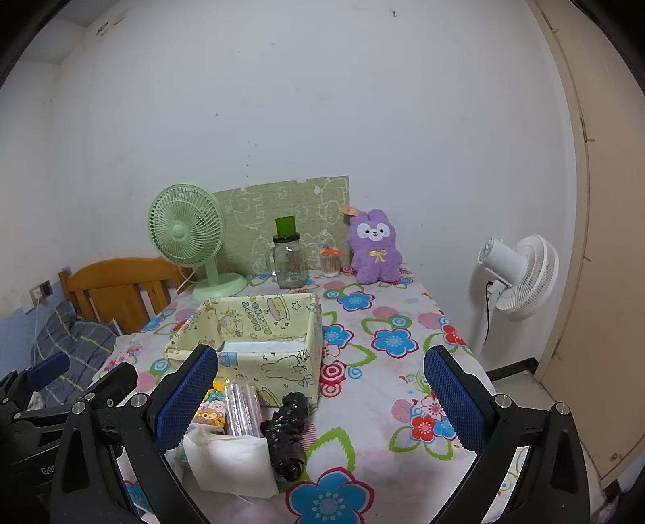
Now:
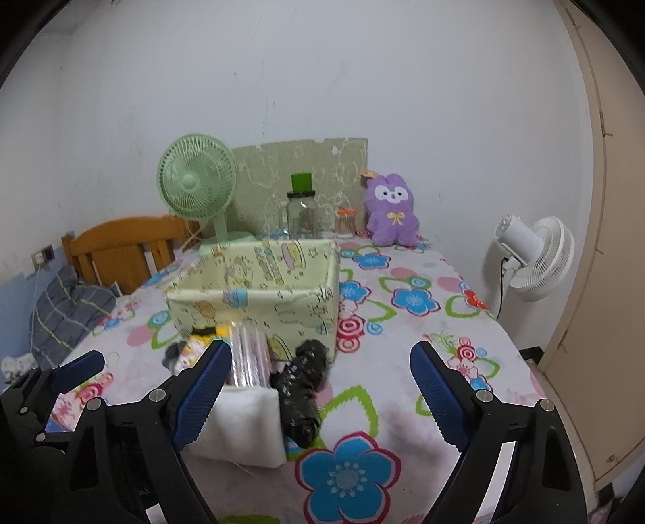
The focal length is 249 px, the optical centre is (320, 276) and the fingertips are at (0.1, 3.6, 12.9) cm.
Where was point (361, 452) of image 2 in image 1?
[340, 484]
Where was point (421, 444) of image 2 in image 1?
[394, 476]
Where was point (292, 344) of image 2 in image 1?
[279, 394]
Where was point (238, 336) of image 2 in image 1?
[232, 392]
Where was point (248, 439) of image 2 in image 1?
[245, 477]
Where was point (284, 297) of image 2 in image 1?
[268, 359]
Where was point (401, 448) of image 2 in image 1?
[375, 480]
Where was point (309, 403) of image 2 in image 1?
[294, 446]
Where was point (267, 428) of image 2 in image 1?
[260, 469]
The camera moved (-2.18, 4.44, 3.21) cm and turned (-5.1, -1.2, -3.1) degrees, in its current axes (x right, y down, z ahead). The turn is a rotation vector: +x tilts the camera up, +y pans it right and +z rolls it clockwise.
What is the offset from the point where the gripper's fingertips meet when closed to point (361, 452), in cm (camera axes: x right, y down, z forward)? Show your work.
Same point in image 1: (340, 484)
Lens distortion: too large to triangulate
Depth by eye ≈ 17.1 cm
Right of the camera ≈ 3.5 cm
Down from the camera ≈ 15.1 cm
Offset = (right, down, depth) − fingertips = (3.5, 15.1, 17.1) − (0.1, 3.6, 12.9) = (3.4, 11.5, 4.2) cm
Is that point where the fingertips would close? no
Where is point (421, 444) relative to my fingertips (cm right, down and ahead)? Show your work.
Same point in image 1: (394, 476)
Lens distortion: too large to triangulate
Depth by eye ≈ 16.8 cm
Right of the camera ≈ 8.9 cm
Down from the camera ≈ 14.8 cm
Offset = (right, down, depth) − fingertips = (8.9, 14.8, 16.8) − (0.1, 3.6, 12.9) = (8.8, 11.2, 3.9) cm
Is that point where the fingertips would close? no
